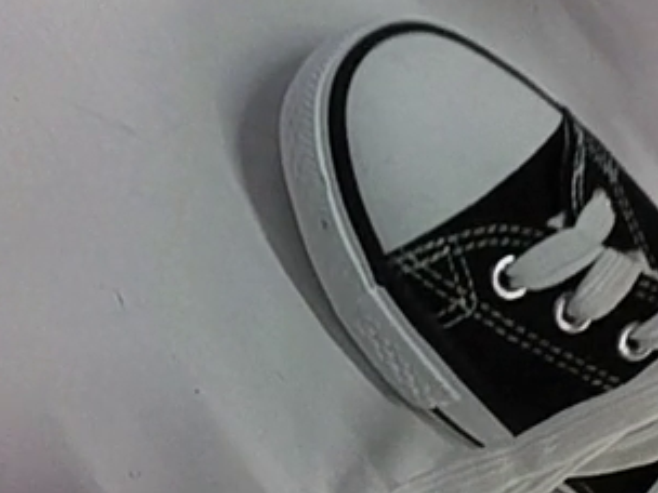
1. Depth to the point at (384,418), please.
Approx. 18.0 cm
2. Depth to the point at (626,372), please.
Approx. 15.8 cm
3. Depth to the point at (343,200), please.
Approx. 16.1 cm
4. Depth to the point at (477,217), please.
Approx. 15.8 cm
